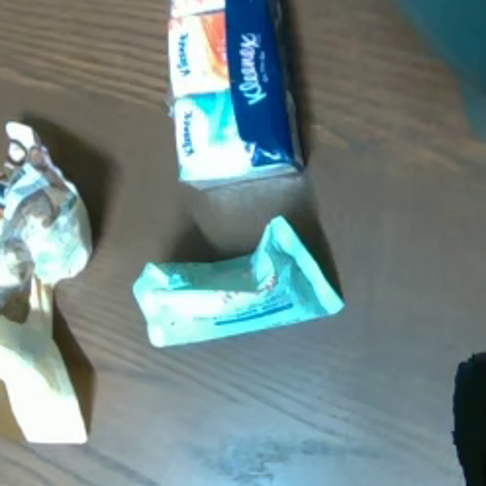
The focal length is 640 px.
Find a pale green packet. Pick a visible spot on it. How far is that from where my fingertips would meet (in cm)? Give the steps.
Where the fingertips would meet: at (190, 382), depth ~ 9.5 cm
Pale green packet: at (255, 292), depth ~ 37.5 cm
Ahead = object depth - fingertip depth = 37.5 - 9.5 = 28.0 cm
Right of the fingertips ~ 3.6 cm
Down from the fingertips ~ 4.6 cm
Distance = sqrt(ahead**2 + right**2 + down**2) = sqrt(28.0**2 + 3.6**2 + 4.6**2) = 28.6 cm
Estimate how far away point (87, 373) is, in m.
0.451
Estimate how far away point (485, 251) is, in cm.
39.2
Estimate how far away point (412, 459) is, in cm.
38.2
